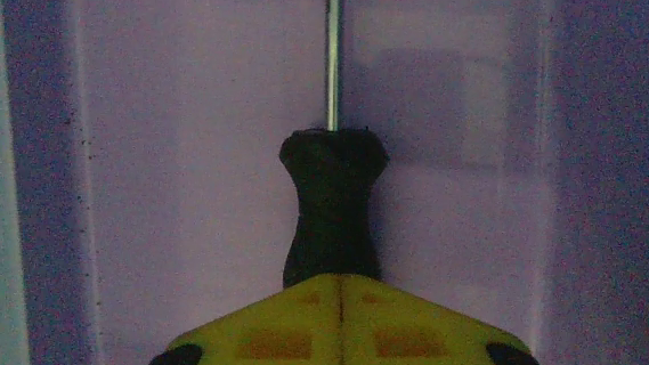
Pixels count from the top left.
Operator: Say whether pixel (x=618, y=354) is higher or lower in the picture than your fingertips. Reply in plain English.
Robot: In the picture, pixel (x=618, y=354) appears lower than the fingertips.
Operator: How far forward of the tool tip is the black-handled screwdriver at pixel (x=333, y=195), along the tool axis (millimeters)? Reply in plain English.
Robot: Counting only the direction the gripper points, the black-handled screwdriver at pixel (x=333, y=195) is ahead of the jaw tips by 17 mm.
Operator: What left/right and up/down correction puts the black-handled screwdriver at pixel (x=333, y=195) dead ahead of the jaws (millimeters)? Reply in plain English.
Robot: The planar move that aligns the end effector with the black-handled screwdriver at pixel (x=333, y=195) is 2 mm left and 14 mm up.
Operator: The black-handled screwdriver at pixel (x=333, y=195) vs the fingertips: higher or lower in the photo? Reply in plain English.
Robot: The black-handled screwdriver at pixel (x=333, y=195) is higher in the photo.
